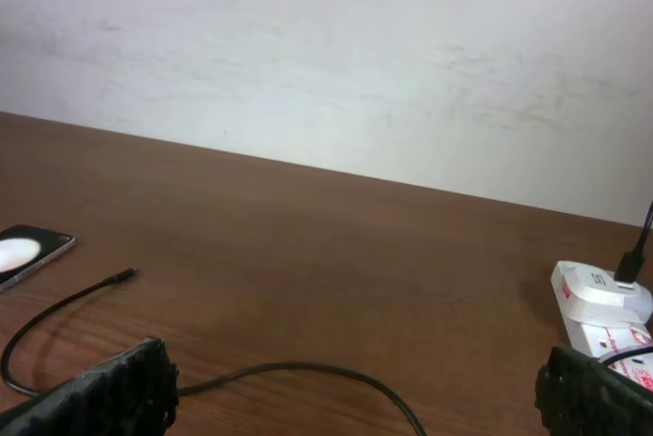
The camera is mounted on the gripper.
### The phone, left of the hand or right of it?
left

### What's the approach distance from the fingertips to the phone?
approx. 24.5 cm

